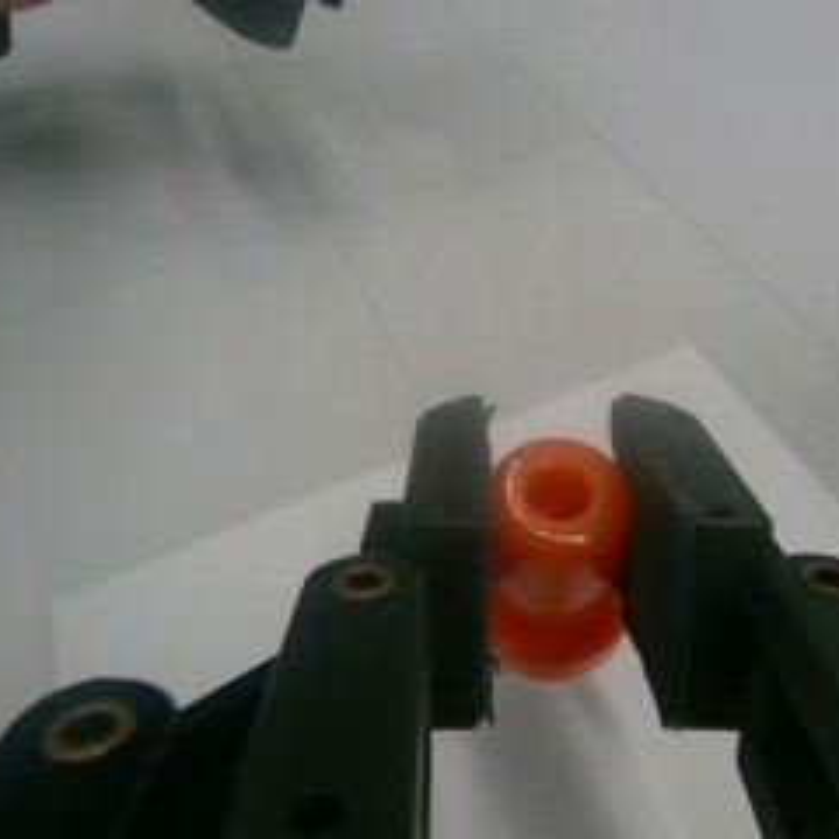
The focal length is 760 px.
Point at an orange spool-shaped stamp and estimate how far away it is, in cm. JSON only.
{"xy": [561, 494], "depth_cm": 9.1}
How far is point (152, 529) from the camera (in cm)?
16.3
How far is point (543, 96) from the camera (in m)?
0.270
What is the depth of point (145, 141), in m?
0.275
